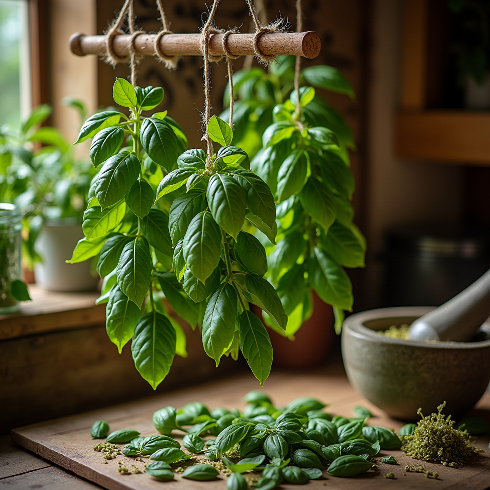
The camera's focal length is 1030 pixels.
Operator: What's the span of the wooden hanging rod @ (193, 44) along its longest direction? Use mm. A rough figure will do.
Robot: 274
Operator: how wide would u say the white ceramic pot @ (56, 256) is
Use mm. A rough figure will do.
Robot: 104
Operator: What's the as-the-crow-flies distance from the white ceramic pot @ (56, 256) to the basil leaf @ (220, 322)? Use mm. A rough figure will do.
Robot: 477
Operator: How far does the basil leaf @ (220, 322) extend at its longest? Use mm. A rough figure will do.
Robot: 84
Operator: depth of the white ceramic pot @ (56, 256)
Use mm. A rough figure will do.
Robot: 1453
